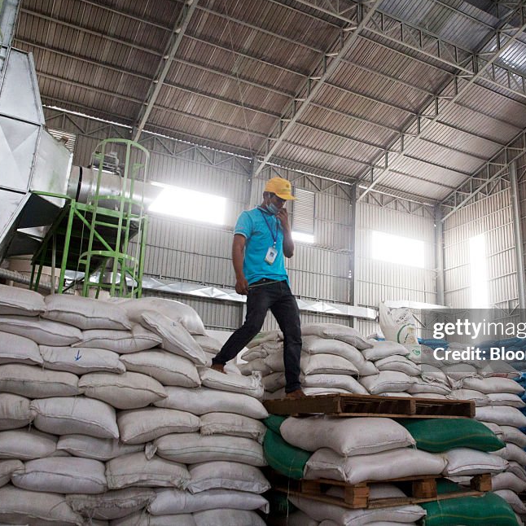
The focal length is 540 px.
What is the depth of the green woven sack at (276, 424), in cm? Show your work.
Opposite edges: (262, 420), (280, 427)
True size ≈ 14.8 cm
Size in pixels = √((280 − 262)² + (427 − 420)²) = 19 px
Depth = focal length × true size ÷ size in pixels = 540 × 14.8 ÷ 19 = 420.6 cm
